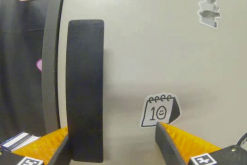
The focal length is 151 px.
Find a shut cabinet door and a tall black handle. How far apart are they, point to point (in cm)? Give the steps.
Shut cabinet door: at (187, 56), depth ~ 15.6 cm
Tall black handle: at (85, 89), depth ~ 11.4 cm
Offset in the image plane ~ 10.9 cm
Depth offset = 15.6 - 11.4 = 4.2 cm
Distance = sqrt(offset in the image plane**2 + depth offset**2) = sqrt(10.9**2 + 4.2**2) = 11.7 cm
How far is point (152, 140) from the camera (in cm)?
15.3
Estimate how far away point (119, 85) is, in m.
0.151
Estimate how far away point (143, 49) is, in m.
0.153
